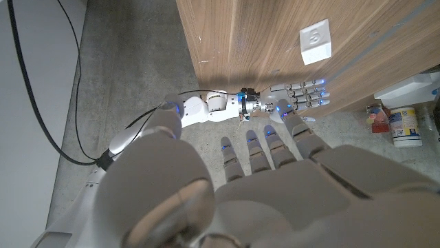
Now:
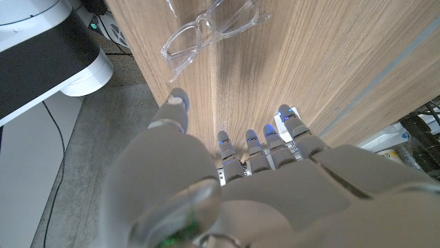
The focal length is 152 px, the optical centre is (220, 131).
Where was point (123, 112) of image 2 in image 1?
[131, 26]
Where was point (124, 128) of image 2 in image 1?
[133, 44]
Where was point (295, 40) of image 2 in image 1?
out of view
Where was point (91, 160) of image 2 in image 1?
[103, 73]
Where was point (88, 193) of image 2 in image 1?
[104, 104]
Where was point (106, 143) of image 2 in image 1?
[116, 58]
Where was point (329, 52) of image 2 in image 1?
out of view
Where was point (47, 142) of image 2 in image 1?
[58, 46]
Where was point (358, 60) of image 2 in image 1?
out of view
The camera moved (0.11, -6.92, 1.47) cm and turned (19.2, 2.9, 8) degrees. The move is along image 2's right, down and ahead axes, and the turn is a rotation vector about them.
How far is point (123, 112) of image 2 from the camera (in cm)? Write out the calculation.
In image 1: (131, 26)
Lens distortion: small, but non-square pixels can throw off triangulation
Estimated depth: about 119.4 cm
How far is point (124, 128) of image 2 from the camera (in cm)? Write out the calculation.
In image 1: (133, 44)
Lens distortion: small, but non-square pixels can throw off triangulation
Estimated depth: about 112.9 cm
